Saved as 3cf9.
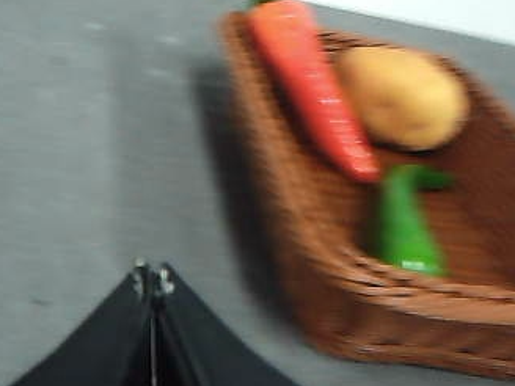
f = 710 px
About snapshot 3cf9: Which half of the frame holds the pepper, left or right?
Right.
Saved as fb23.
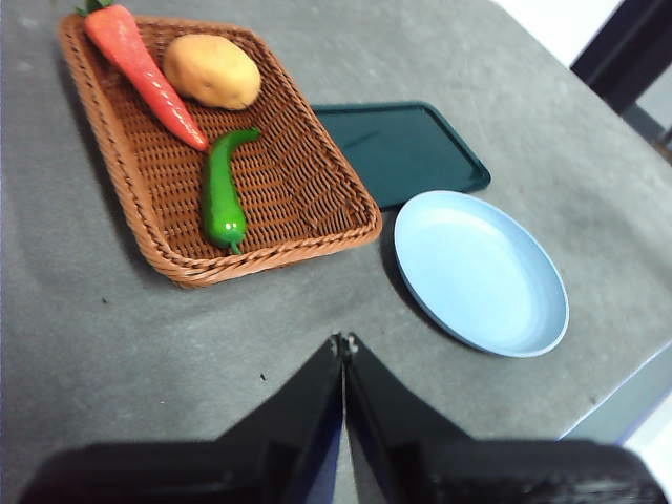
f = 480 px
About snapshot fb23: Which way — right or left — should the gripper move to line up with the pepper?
Left.
